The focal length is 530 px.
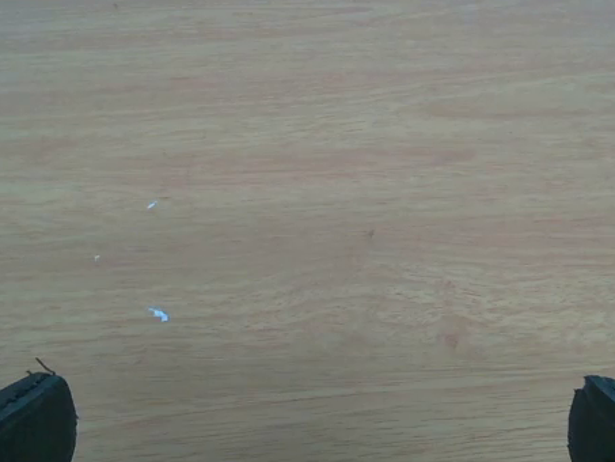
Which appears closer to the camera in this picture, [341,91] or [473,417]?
[473,417]

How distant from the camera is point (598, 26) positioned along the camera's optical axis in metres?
0.336

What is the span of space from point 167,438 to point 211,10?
29.9 centimetres

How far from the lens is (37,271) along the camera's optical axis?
221 millimetres

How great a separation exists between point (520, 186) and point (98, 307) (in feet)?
0.621

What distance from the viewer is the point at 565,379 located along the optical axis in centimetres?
18.0

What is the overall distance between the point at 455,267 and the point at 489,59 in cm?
16.4

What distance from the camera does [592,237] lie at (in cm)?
22.0

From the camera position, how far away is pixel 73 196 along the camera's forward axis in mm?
251

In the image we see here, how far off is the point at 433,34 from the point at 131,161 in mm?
205

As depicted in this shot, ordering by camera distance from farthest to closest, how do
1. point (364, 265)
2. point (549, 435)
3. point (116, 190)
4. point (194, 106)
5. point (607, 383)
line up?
point (194, 106) → point (116, 190) → point (364, 265) → point (549, 435) → point (607, 383)

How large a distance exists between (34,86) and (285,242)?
199 millimetres

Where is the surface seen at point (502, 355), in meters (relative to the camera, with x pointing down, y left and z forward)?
(0.044, -0.069, 0.187)

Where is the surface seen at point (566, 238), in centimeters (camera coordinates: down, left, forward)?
(0.3, -10.9, 22.1)

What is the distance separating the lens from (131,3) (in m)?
0.385

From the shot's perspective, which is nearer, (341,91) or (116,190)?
(116,190)

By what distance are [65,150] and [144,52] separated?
98 mm

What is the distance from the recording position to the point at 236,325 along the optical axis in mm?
200

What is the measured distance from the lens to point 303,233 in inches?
9.00

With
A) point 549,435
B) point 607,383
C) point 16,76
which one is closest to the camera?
point 607,383

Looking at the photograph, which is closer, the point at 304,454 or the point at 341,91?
the point at 304,454

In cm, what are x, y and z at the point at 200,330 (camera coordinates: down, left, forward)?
(3.7, 4.0, 19.9)

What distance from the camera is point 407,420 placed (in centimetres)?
17.3
